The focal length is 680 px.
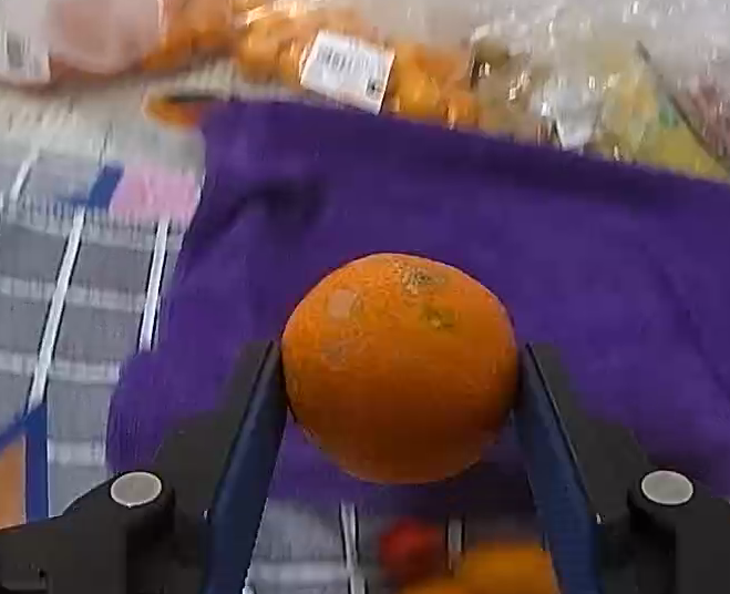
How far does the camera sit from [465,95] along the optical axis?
17.06 inches

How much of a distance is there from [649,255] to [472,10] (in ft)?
0.656

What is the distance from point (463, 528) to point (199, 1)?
36.4 cm

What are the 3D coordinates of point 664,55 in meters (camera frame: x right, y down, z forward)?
(0.214, -0.166, 0.431)

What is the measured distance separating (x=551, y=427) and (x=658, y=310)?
12.18 inches

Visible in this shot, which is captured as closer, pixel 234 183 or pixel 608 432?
pixel 608 432

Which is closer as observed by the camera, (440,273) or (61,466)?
(440,273)

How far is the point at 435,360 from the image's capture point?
0.352 ft

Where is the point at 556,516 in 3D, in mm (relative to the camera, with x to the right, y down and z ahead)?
(26, 31, 88)

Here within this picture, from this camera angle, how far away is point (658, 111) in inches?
17.32

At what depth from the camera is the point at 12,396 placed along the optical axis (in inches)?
9.66

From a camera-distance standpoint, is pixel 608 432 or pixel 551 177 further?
pixel 551 177

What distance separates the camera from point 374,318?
0.358 feet

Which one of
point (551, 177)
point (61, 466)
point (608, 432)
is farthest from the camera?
point (551, 177)

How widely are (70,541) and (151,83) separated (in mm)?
379

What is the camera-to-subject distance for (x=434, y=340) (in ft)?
0.354

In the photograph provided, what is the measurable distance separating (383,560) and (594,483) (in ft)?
0.568

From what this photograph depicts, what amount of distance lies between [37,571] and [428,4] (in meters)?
0.419

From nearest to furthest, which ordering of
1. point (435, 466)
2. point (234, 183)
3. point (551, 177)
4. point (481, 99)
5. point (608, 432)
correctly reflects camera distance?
point (608, 432), point (435, 466), point (234, 183), point (551, 177), point (481, 99)

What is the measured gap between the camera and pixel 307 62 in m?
0.416

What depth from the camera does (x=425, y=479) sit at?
11.7cm

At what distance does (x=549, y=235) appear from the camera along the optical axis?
0.391 meters

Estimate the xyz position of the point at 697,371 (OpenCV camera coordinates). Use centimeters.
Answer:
(18.0, 4.6, 34.3)
